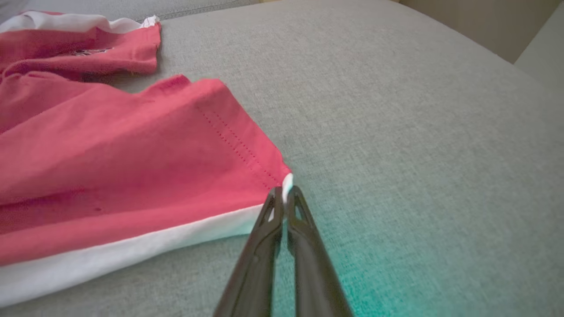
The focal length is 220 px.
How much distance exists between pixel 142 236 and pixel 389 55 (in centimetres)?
23.7

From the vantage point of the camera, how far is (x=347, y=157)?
13.2 centimetres

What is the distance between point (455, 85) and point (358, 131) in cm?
11.1

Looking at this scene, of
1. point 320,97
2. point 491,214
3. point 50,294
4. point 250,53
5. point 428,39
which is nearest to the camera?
point 50,294

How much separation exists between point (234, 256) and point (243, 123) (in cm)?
7.0

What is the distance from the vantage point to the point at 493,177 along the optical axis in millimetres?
128

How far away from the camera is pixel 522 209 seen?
4.62 inches

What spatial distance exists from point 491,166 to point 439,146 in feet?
0.111

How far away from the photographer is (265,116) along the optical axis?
149 millimetres

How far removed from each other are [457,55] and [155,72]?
28.1 cm

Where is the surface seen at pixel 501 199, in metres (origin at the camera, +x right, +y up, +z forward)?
(0.126, -0.013, 0.120)

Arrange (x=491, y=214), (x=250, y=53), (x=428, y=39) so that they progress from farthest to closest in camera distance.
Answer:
(x=428, y=39) → (x=250, y=53) → (x=491, y=214)

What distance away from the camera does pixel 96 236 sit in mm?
98

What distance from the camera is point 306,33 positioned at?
0.220 metres

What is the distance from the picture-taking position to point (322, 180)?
0.403 feet

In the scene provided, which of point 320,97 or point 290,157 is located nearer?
point 290,157

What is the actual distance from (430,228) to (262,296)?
9.7cm

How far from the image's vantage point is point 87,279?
3.71 inches

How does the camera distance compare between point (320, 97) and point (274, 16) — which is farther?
point (274, 16)

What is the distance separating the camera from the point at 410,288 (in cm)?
9.6

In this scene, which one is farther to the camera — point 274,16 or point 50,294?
point 274,16

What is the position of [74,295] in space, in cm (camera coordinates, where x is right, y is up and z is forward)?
(-9.3, -5.3, 9.3)

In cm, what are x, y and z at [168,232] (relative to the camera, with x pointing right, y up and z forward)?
(-5.3, -2.6, 10.2)
